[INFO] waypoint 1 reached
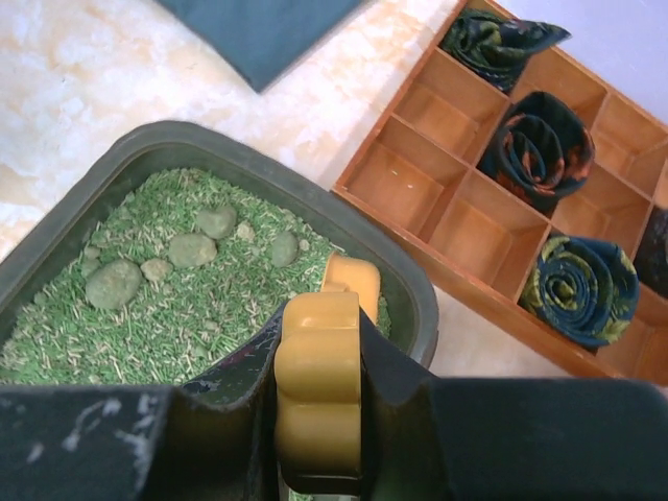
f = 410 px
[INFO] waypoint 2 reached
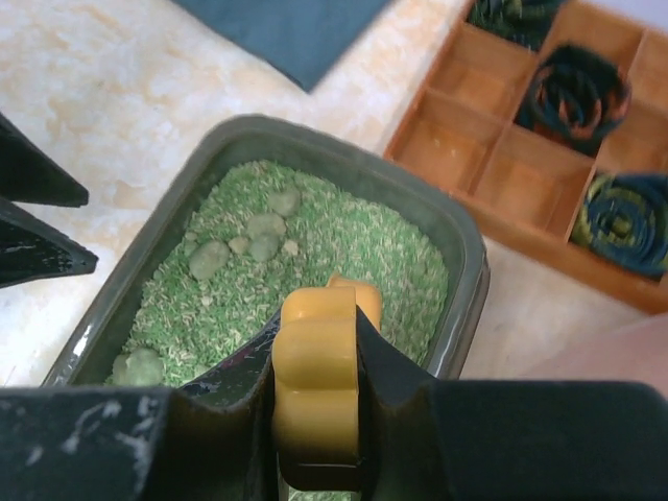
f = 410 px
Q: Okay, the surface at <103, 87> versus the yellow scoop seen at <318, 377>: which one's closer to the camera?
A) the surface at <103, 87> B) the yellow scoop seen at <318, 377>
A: B
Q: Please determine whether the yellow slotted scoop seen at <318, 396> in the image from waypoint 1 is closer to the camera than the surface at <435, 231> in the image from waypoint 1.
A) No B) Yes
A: B
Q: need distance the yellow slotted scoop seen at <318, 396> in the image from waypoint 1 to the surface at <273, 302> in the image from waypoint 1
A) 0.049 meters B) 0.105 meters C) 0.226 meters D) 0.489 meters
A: C
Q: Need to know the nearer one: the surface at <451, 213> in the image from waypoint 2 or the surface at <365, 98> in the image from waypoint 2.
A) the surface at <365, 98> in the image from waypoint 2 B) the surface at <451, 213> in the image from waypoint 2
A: B
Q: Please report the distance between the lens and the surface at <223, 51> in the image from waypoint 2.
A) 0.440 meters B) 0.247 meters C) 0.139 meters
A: A
